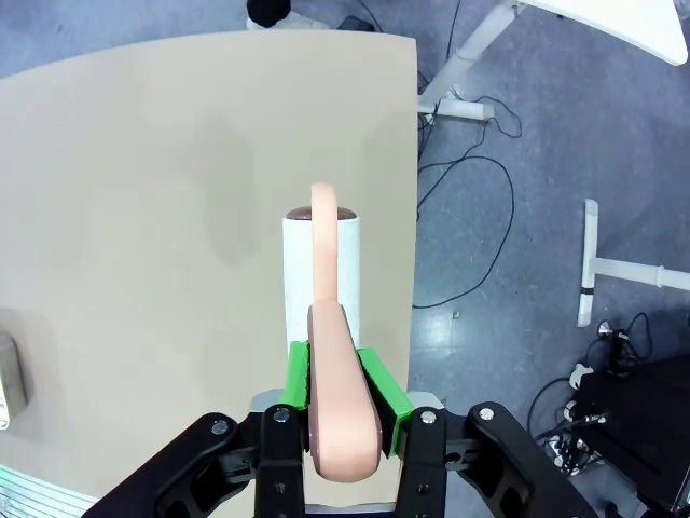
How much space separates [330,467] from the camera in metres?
0.098

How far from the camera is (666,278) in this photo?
945mm

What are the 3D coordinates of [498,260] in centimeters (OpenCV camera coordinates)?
(57.5, -2.4, 140.1)

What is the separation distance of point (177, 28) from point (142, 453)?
4.478ft

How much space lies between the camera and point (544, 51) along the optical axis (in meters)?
1.349

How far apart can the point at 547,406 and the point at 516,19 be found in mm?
1676

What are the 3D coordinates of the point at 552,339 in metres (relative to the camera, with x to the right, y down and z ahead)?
(0.853, 0.299, 1.446)

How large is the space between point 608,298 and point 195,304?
66.68 inches

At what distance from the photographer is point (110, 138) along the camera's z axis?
37.8 centimetres

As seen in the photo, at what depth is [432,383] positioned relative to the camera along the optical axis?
142.2cm

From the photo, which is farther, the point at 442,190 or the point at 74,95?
the point at 442,190

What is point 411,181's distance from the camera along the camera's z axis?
408 mm

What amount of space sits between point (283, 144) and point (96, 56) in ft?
0.920

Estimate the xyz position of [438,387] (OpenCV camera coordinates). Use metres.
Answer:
(0.353, 0.463, 1.425)

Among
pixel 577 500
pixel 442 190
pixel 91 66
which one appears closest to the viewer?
pixel 577 500

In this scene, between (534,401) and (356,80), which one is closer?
(356,80)

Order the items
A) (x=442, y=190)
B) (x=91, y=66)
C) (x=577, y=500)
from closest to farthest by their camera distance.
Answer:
(x=577, y=500), (x=91, y=66), (x=442, y=190)

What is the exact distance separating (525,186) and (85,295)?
145.5 centimetres

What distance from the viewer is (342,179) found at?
400 mm

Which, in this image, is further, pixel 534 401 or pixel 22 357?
pixel 534 401

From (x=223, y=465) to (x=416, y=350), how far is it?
136.5 cm

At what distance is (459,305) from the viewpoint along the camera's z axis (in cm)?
140.4

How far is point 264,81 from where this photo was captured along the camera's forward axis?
0.384 meters
